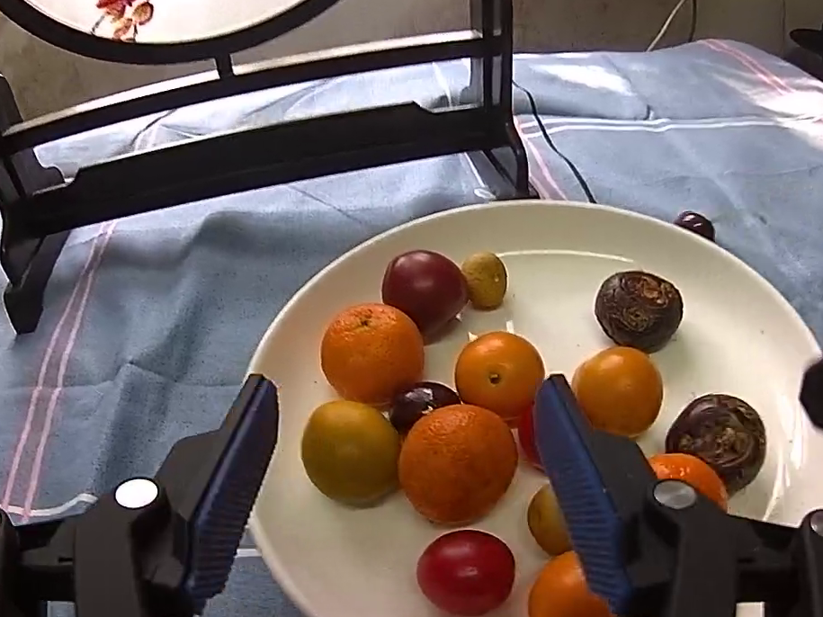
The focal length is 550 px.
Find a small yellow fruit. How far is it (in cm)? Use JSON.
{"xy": [485, 272], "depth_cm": 27.4}
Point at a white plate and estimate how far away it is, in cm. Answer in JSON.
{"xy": [340, 561], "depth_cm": 17.6}
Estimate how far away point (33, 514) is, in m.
0.192
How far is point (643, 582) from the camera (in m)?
0.060
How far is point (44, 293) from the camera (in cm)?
32.6
